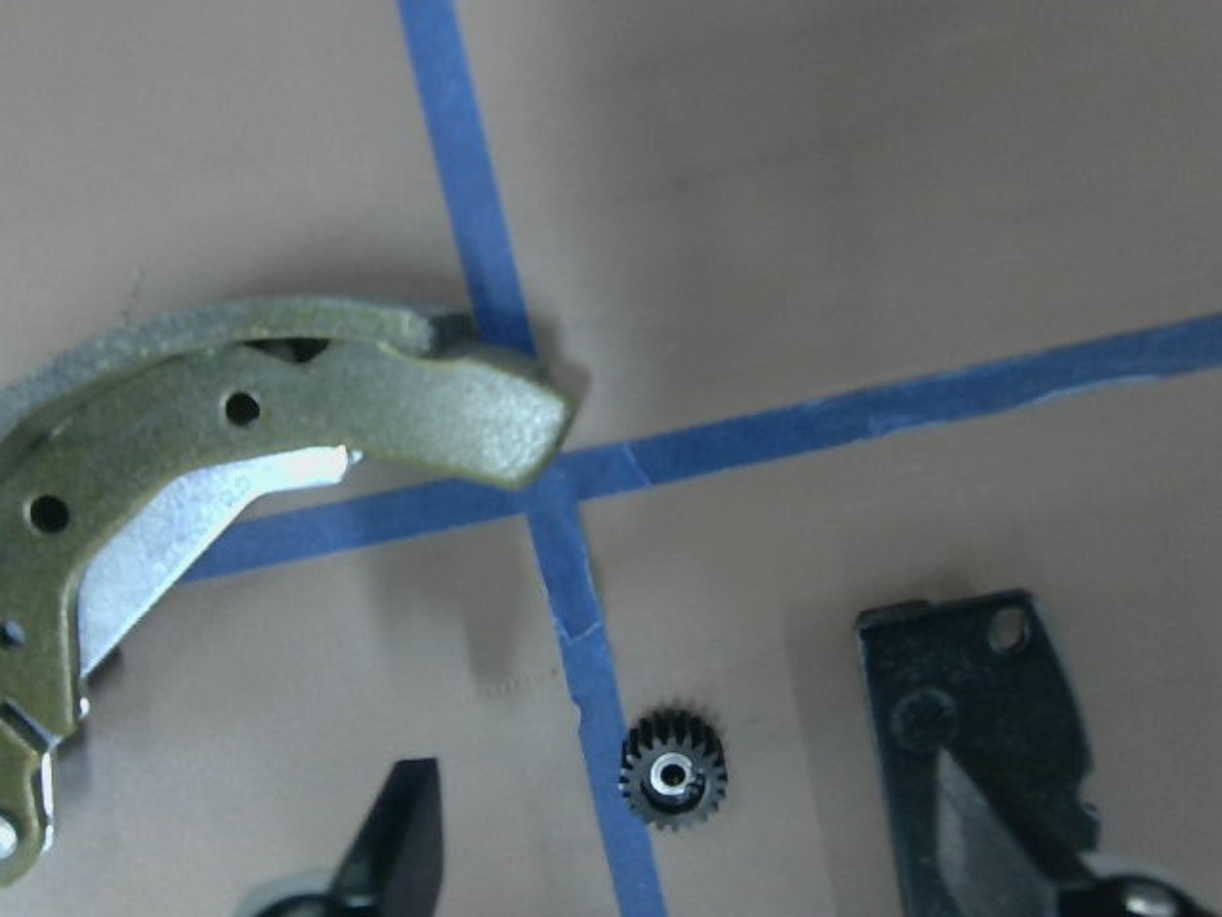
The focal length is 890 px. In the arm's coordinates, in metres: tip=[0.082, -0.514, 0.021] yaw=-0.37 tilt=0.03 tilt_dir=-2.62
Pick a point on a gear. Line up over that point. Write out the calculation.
Gear: at (673, 765)
Where the gripper would land: (680, 737)
Gap right in the picture ~ -0.002 m
Gap up in the picture ~ -0.006 m
Picture right, in the arm's axes = (cos(yaw), sin(yaw)) = (cos(-0.37), sin(-0.37)) = (0.932, -0.362)
Picture up, in the arm's axes = (-sin(yaw), cos(yaw)) = (0.362, 0.932)
Move = gap right * picture right + gap up * picture up = -0.002 * (0.932, -0.362) + (-0.006) * (0.362, 0.932) = (-0.004, -0.005) m
Target = tip + move = (0.082, -0.514) + (-0.004, -0.005) = (0.078, -0.519) m
Length of the move = sqrt((-0.004)**2 + (-0.005)**2) = 0.006 m
Lined up before the move (within 0.02 m)? 0.006 < 0.02, so yes
